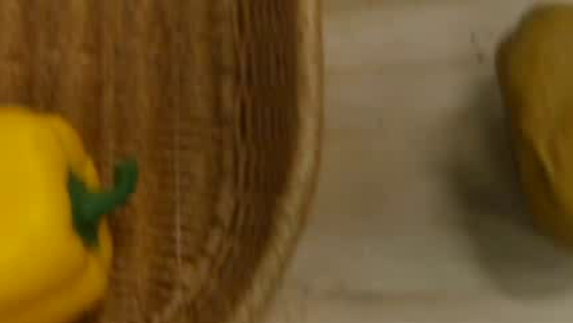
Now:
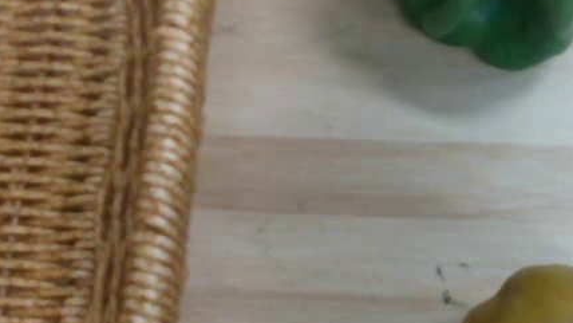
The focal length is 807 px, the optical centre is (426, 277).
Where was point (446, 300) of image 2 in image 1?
[480, 61]
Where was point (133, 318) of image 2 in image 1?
[302, 40]
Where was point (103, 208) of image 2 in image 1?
[238, 20]
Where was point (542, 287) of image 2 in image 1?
[546, 15]
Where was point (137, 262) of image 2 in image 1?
[299, 7]
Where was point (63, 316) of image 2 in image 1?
[222, 97]
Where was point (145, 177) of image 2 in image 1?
out of view
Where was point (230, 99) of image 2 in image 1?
out of view
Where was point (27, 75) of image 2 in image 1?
out of view
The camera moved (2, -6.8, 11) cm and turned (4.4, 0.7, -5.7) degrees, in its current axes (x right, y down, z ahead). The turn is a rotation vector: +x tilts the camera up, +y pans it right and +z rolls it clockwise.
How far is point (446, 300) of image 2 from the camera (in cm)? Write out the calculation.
Same point in image 1: (480, 61)
Lens distortion: small
Without the rotation = (480, 61) rotated by (-4.4, -0.7, 5.7) degrees = (487, 132)
Parallax in y = 132 − 300 = -168 px
Pixels from centre = 132 − 277 = -145 px
Depth = (focal length × move down − pixels from centre × move ahead) ÷ parallax = (807 × (-6.8) − (-145) × 11) ÷ (-168) = (-5487.6 − (-1595)) ÷ (-168) = -3892.6 ÷ (-168) = 23.2 cm
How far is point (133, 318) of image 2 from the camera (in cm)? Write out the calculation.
Same point in image 1: (302, 40)
Lens distortion: small
Without the rotation = (302, 40) rotated by (-4.4, -0.7, 5.7) degrees = (315, 94)
Parallax in y = 94 − 318 = -224 px
Pixels from centre = 94 − 277 = -183 px
Depth = (focal length × move down − pixels from centre × move ahead) ÷ parallax = (807 × (-6.8) − (-183) × 11) ÷ (-224) = (-5487.6 − (-2013)) ÷ (-224) = -3474.6 ÷ (-224) = 15.5 cm
